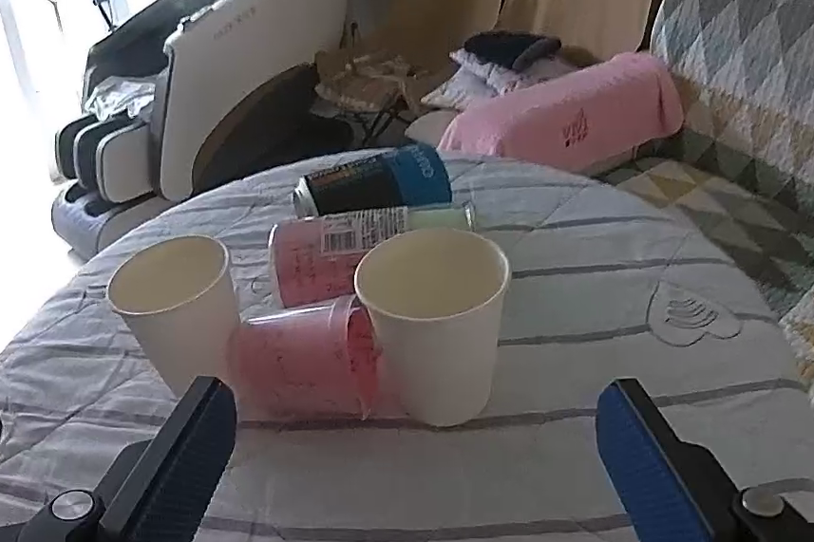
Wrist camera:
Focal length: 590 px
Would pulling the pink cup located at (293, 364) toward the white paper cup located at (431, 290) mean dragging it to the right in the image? yes
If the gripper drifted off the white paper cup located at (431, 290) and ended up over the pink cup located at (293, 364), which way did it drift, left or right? left
